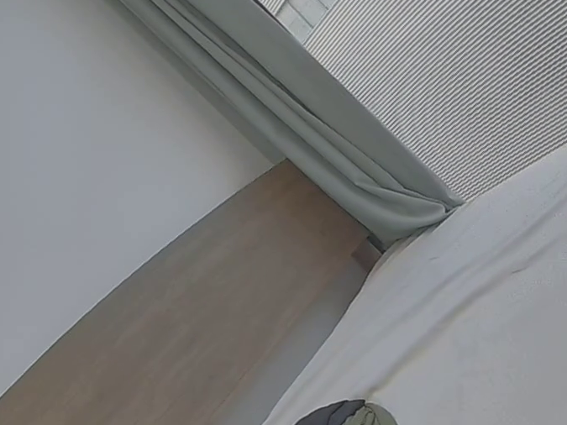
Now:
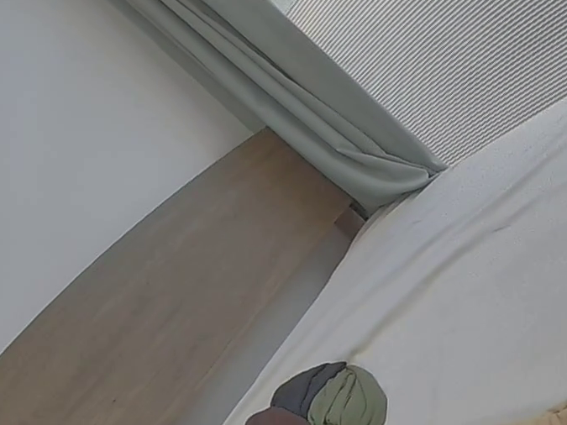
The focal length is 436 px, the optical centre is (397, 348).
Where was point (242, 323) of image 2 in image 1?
[259, 354]
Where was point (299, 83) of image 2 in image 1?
[319, 117]
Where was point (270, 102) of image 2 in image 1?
[291, 135]
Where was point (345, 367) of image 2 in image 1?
[364, 405]
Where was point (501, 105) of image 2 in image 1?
[517, 142]
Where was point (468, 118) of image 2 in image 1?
[484, 154]
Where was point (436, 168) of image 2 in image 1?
[452, 203]
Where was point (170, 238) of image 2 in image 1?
[190, 267]
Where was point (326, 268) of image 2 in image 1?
[342, 300]
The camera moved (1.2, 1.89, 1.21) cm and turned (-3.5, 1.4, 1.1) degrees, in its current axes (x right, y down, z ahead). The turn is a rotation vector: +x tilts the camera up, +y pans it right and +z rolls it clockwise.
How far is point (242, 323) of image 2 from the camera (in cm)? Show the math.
In image 1: (259, 354)
Lens distortion: small
With the camera's turn undone = (259, 354) rotated by (3.5, -1.4, -1.1) degrees = (247, 330)
Shift in y = 330 − 323 = 7 px, too small to triangulate
Depth by eye ≈ 109.2 cm
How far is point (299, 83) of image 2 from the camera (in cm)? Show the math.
In image 1: (319, 117)
Lens distortion: too large to triangulate
Depth by eye ≈ 115.5 cm
